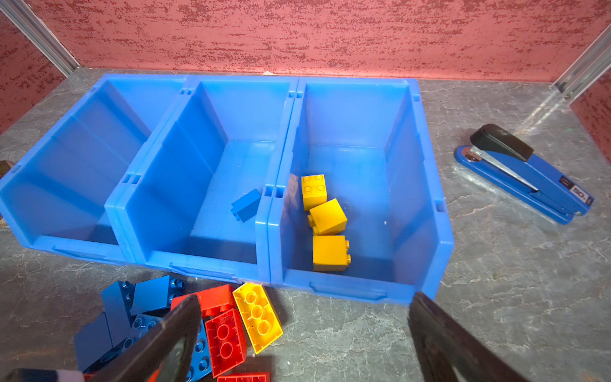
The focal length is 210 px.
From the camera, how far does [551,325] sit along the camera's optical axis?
228 mm

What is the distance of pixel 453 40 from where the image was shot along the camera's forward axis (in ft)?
1.355

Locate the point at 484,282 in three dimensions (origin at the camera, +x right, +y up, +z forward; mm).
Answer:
(217, -105, 253)

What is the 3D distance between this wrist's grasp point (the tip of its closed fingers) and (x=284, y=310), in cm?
18.0

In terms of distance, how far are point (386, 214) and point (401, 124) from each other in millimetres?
114

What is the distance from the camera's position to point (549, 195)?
275 mm

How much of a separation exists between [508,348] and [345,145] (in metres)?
0.298

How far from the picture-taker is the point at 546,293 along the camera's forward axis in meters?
0.243

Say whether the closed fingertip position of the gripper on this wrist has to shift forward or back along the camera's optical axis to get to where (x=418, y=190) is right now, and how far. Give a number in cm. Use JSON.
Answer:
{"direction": "forward", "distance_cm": 11.8}

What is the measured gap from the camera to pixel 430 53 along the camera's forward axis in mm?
438

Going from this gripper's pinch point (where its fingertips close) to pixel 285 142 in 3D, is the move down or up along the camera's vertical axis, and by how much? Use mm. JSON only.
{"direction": "up", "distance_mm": 97}

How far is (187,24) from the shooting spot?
470 millimetres

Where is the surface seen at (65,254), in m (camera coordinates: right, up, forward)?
(-0.287, -0.076, 0.259)

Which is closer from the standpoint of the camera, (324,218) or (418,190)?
(418,190)

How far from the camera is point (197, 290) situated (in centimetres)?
26.9

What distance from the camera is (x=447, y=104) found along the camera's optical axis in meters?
0.406

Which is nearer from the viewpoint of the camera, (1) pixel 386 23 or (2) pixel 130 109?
(2) pixel 130 109

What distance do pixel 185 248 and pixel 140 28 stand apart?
513mm

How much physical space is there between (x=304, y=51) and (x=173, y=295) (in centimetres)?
48.3

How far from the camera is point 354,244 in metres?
0.282

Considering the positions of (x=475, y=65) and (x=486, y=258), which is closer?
(x=486, y=258)

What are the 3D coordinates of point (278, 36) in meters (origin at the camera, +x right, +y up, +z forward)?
(-0.050, 0.301, 0.460)

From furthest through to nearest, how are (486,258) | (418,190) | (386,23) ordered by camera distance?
1. (386,23)
2. (486,258)
3. (418,190)

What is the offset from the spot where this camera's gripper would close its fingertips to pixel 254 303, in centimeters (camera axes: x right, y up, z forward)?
(-5.3, -7.0, 14.3)

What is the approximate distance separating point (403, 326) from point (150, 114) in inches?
19.12

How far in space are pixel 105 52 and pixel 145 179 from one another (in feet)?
1.904

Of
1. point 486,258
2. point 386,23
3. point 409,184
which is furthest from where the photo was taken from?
point 386,23
